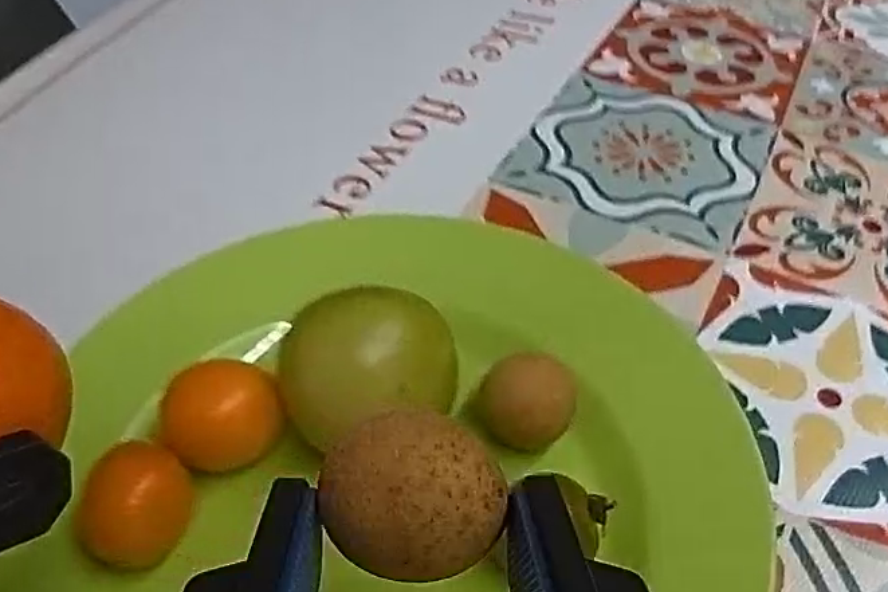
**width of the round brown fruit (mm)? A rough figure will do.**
26 millimetres

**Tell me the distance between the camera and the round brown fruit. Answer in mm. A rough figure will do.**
107 millimetres

